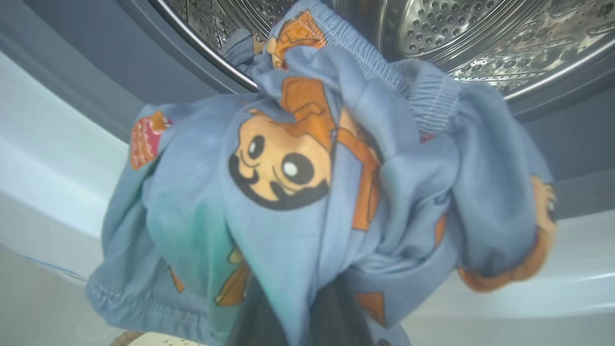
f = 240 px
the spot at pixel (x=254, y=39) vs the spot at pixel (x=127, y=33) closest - the spot at pixel (x=127, y=33)
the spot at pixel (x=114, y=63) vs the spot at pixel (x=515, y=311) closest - the spot at pixel (x=114, y=63)
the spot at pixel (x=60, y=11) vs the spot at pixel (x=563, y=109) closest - the spot at pixel (x=60, y=11)
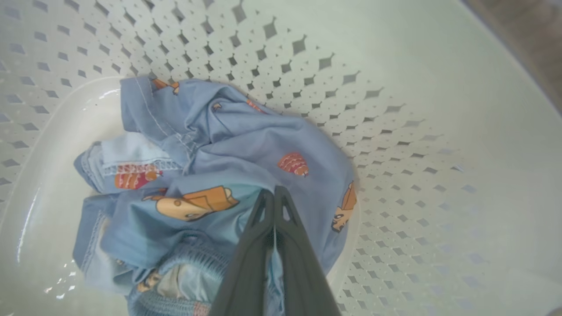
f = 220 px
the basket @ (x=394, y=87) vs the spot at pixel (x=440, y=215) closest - the basket @ (x=394, y=87)
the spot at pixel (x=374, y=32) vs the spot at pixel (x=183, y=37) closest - the spot at pixel (x=374, y=32)
